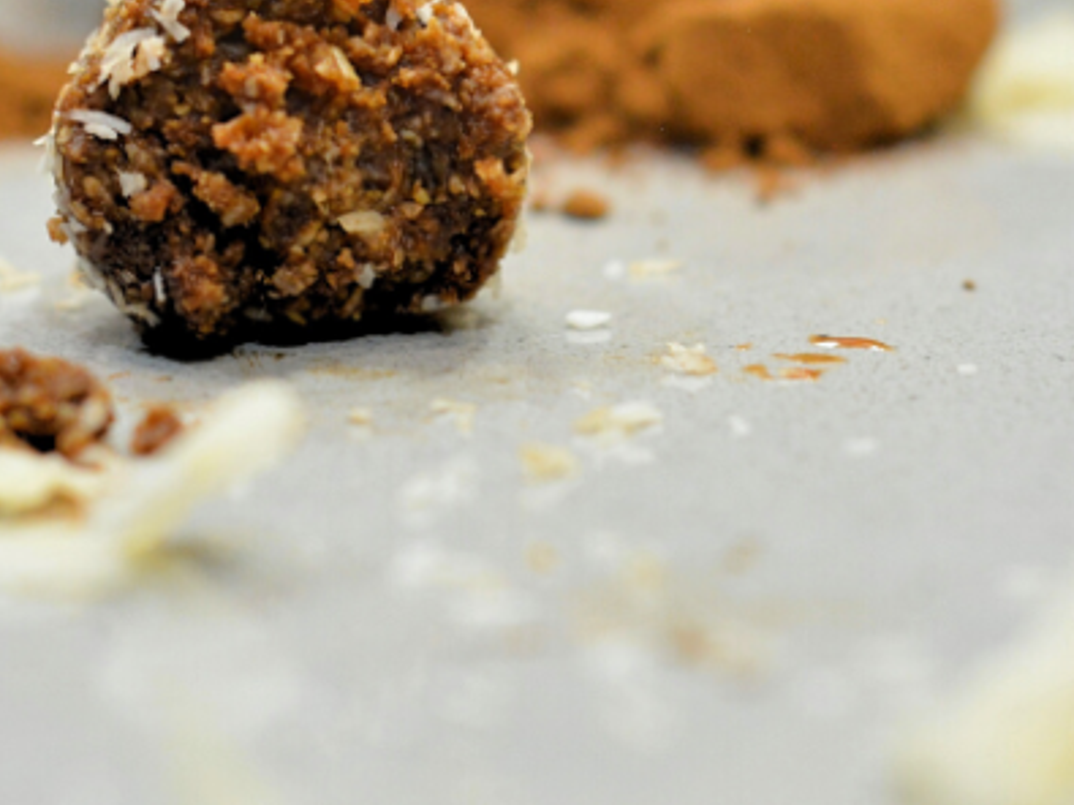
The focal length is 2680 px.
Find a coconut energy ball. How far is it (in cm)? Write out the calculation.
Position in the image: (289, 129)
Edges: (61, 199), (501, 63)
Size in the image = sqrt((501 - 61)**2 + (199 - 63)**2) = 461 px
Actual size ~ 2.7 cm
Depth = focal length * actual size / size in the image = 2680 * 2.7 / 461 = 15.7 cm
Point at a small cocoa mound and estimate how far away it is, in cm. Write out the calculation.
Position in the image: (822, 55)
Edges: (653, 77), (996, 28)
Size in the image = sqrt((996 - 653)**2 + (77 - 28)**2) = 346 px
Actual size ~ 2.7 cm
Depth = focal length * actual size / size in the image = 2680 * 2.7 / 346 = 20.9 cm
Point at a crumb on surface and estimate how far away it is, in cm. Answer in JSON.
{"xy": [31, 403], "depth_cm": 14.8}
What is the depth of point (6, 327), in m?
0.167
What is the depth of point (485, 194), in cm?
16.1
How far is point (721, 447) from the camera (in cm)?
14.8
